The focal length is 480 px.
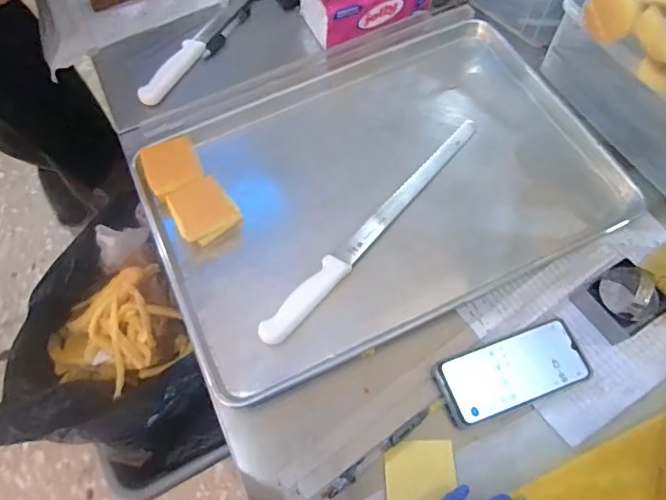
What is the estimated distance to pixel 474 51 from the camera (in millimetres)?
754

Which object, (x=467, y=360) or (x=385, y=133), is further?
(x=385, y=133)

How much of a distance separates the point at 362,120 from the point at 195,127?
10.12 inches

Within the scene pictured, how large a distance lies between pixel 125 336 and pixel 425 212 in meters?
0.453

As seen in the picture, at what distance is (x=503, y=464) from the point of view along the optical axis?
20.63 inches

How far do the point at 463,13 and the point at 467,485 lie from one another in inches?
27.05

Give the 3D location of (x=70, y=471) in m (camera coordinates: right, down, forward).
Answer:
(-0.651, 0.548, 1.163)

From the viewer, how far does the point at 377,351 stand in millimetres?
578

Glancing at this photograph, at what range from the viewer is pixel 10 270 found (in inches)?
53.43

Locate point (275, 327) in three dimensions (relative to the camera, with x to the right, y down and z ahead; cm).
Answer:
(-7.0, 9.3, 58.1)

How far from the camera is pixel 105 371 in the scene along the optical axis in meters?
0.665

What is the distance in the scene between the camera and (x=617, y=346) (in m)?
0.577

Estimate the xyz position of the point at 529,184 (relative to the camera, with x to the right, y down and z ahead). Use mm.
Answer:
(269, -90, 681)

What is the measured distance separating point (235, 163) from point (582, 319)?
1.716 feet

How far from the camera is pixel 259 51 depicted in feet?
2.615

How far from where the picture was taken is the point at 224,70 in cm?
76.4

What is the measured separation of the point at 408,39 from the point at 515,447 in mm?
603

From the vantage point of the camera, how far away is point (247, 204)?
753 mm

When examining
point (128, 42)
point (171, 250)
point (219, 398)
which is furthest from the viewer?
point (128, 42)

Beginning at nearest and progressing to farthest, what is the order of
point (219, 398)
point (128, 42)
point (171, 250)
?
point (219, 398) → point (171, 250) → point (128, 42)

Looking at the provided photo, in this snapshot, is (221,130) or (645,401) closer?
(645,401)

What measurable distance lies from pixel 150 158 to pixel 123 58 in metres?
0.236

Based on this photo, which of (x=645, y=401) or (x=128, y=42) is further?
(x=128, y=42)
